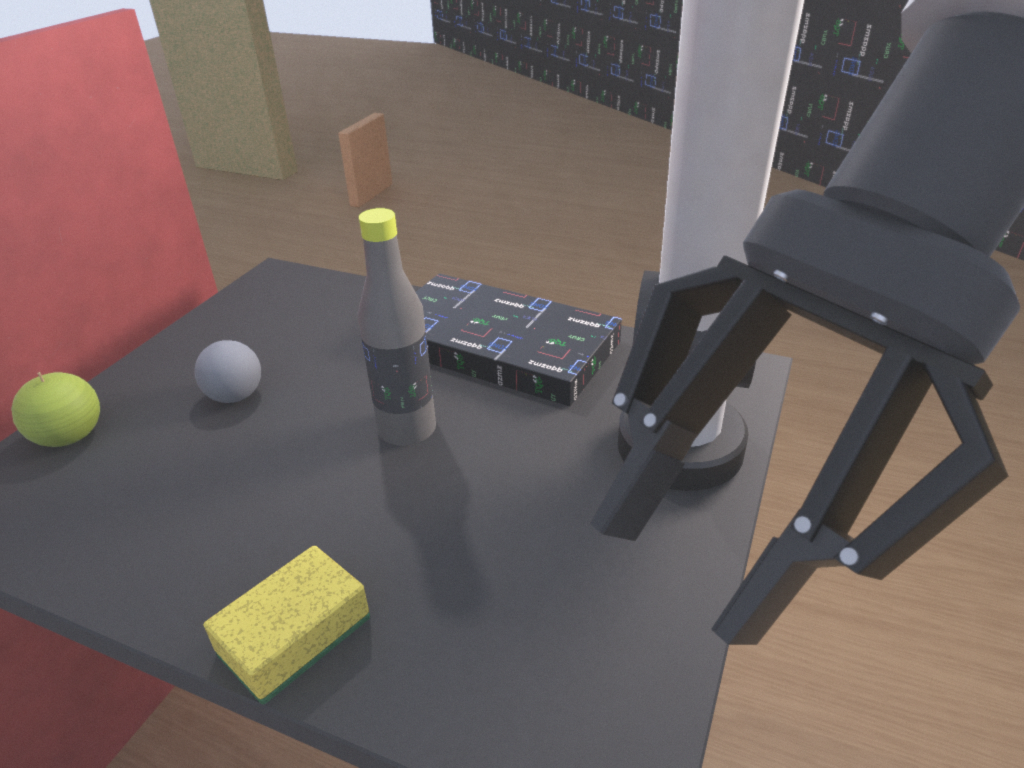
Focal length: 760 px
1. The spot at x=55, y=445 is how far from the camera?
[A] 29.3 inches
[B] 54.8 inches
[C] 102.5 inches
A
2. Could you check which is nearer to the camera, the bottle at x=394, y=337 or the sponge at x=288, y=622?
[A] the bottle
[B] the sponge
B
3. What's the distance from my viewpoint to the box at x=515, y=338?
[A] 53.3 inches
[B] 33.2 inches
B
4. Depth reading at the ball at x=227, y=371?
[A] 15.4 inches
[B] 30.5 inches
B
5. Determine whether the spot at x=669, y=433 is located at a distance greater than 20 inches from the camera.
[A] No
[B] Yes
A
